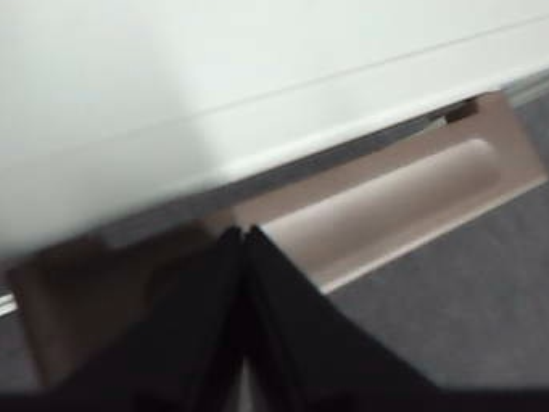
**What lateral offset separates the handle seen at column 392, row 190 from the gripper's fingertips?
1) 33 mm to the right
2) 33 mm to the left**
1) 33 mm to the right

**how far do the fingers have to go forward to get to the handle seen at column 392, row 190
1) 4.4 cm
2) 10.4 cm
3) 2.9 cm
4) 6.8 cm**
1) 4.4 cm

